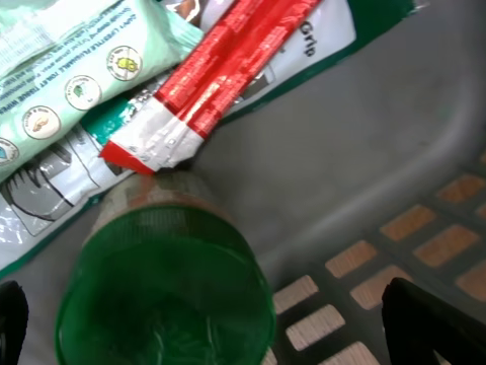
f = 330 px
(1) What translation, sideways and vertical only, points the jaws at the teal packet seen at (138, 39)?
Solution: 2.8 centimeters to the left and 6.6 centimeters up.
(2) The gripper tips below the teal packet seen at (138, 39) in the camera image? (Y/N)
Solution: Y.
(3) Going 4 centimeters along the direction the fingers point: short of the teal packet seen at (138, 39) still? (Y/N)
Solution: Y.
